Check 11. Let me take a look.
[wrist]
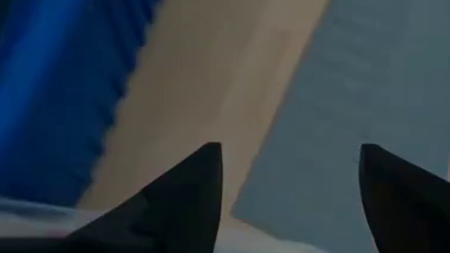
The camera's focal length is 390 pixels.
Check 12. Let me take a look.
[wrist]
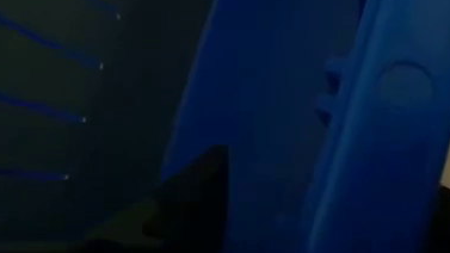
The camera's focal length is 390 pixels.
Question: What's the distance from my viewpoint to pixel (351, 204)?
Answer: The depth is 6.5 centimeters.

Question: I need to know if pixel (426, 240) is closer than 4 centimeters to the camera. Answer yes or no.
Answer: No

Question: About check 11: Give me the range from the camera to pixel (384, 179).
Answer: It's roughly 8.8 centimeters from the lens.

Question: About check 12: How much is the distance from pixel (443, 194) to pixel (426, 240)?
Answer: Roughly 1.4 centimeters.

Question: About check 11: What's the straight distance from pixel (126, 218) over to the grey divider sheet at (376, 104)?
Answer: About 39.0 centimeters apart.

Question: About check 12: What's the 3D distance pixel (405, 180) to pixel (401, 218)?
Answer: Roughly 0.6 centimeters in a straight line.

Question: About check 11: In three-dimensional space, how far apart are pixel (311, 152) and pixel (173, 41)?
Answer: 20.4 centimeters or so.

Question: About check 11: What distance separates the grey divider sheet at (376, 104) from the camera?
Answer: Close to 41.0 centimeters.

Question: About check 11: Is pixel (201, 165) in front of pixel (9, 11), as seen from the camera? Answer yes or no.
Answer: Yes

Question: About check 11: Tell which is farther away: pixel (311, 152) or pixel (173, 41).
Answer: It would be pixel (173, 41).

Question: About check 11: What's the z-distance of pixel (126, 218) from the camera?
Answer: Pixel (126, 218) sits about 6.7 centimeters away.

